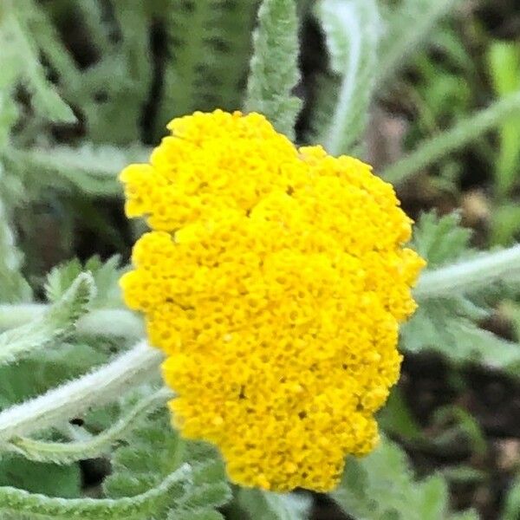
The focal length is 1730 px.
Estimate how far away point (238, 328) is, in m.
0.248
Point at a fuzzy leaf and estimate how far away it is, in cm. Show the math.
Position in the image: (76, 166)
Endpoints: (7, 163), (146, 159)
Apparent size = sqrt((146 - 7)**2 + (163 - 159)**2) = 139 px
Actual size ~ 2.8 cm
Distance = focal length * actual size / apparent size = 1730 * 2.8 / 139 = 34.8 cm
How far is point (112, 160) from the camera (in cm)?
34.9
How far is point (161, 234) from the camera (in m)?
0.250
